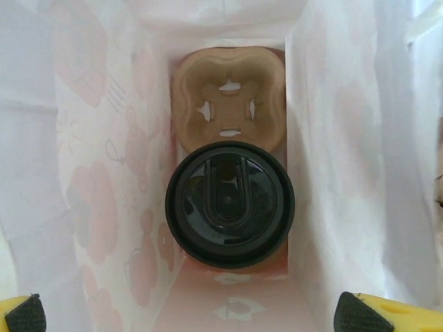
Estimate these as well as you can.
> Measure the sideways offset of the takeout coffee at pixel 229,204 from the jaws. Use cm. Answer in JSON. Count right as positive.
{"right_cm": 2.7}
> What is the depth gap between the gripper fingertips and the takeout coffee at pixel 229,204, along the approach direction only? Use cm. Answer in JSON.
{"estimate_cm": 11.2}
